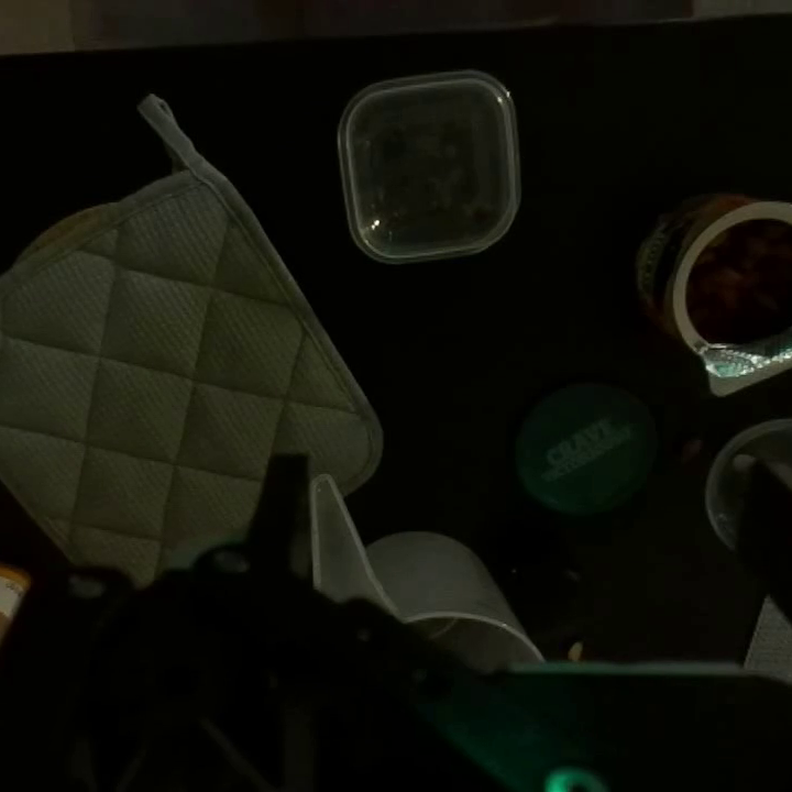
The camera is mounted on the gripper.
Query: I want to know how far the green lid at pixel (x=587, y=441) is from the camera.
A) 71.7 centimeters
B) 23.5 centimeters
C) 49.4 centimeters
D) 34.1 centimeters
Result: C) 49.4 centimeters
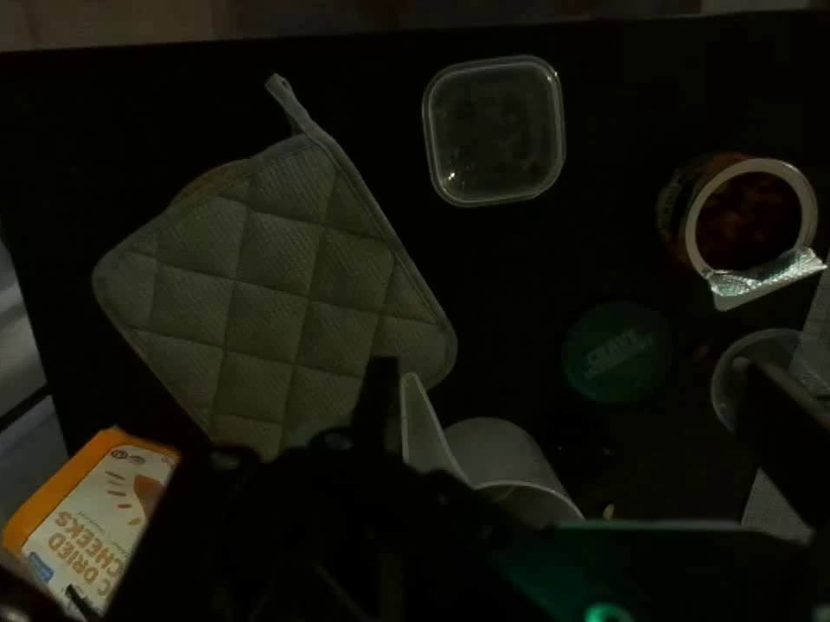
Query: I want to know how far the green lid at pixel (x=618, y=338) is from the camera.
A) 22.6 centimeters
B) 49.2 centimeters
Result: B) 49.2 centimeters
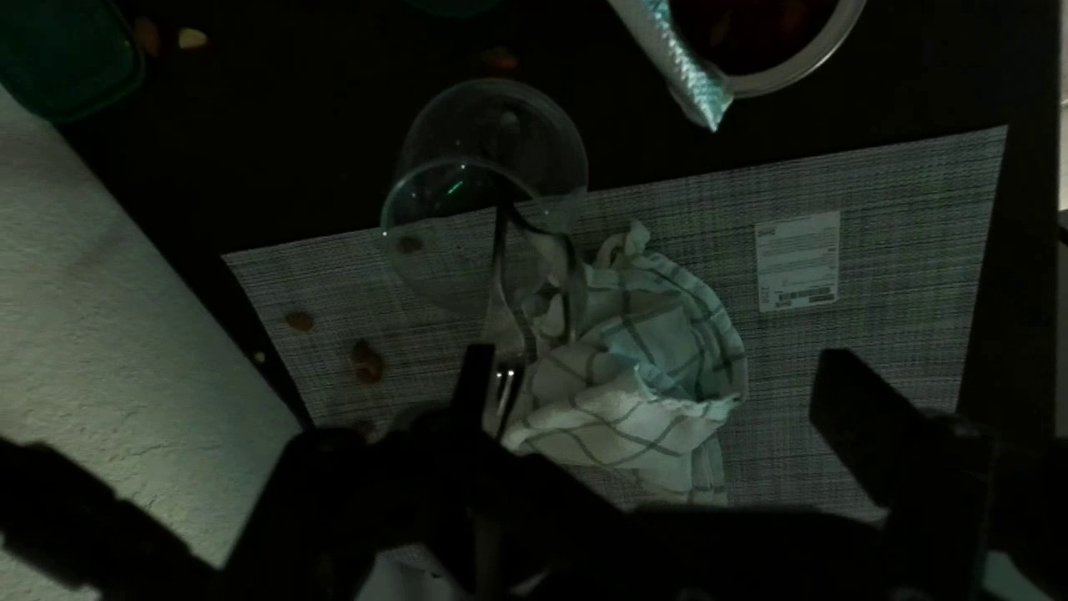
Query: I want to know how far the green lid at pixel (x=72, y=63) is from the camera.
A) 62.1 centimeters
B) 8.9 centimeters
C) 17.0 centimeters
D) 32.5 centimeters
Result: D) 32.5 centimeters
